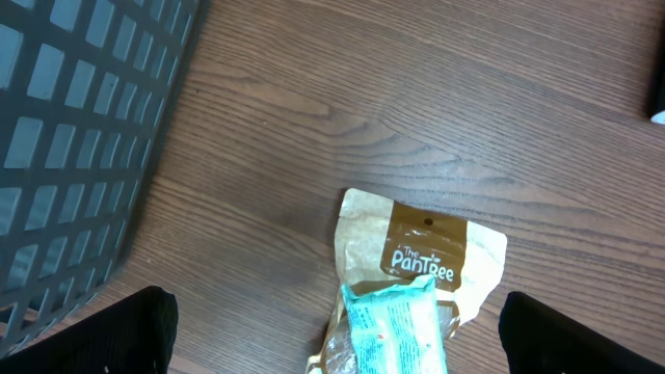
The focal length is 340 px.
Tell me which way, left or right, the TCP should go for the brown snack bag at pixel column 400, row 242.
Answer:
right
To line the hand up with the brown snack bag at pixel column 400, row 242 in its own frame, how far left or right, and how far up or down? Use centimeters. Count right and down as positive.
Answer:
(5.7, 9.5)
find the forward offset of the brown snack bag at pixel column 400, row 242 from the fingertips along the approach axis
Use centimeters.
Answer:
16.6
